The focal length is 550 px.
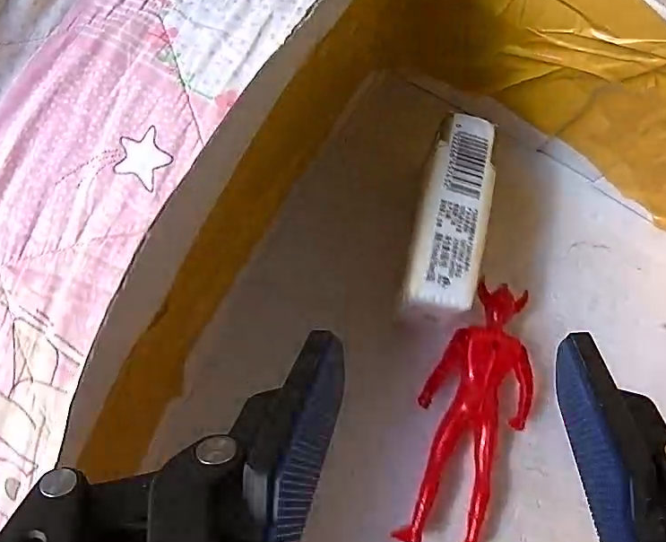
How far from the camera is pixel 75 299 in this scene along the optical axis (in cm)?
22.7

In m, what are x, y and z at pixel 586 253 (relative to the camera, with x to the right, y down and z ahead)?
(0.124, -0.007, 0.251)

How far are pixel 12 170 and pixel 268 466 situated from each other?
0.744 ft

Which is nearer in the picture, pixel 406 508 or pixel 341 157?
pixel 406 508

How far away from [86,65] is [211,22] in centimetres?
7.1

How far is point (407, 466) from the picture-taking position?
0.726 feet

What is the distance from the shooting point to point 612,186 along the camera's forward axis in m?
0.252

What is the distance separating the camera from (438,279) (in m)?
0.186

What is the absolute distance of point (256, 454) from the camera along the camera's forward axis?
0.280 feet

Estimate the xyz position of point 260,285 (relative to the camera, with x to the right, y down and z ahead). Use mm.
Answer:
(-31, 7, 231)

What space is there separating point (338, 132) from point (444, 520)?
17.8 cm

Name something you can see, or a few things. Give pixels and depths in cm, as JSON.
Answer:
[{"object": "white foam box", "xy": [304, 39], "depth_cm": 13.7}, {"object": "white carton", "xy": [454, 213], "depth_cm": 19.2}]

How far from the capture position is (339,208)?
24.3 centimetres

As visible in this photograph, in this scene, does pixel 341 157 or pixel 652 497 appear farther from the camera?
pixel 341 157

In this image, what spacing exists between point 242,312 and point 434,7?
14.9 centimetres

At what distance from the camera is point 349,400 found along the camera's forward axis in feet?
0.741

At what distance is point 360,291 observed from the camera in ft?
0.774
